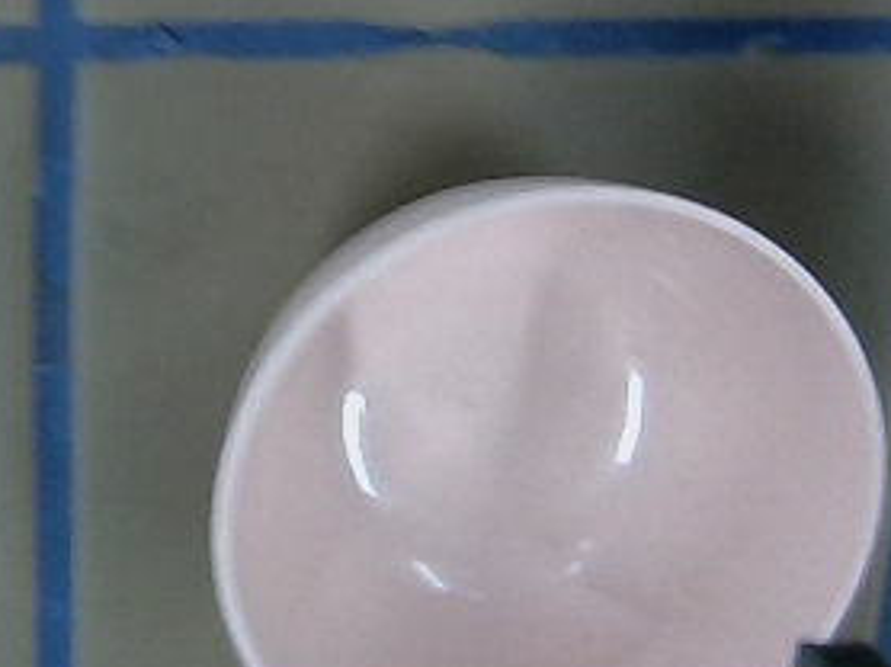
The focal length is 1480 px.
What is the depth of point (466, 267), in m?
0.377
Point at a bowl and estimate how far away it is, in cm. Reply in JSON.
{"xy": [556, 456], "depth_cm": 39.1}
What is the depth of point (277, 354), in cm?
31.5
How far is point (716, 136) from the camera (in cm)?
37.9
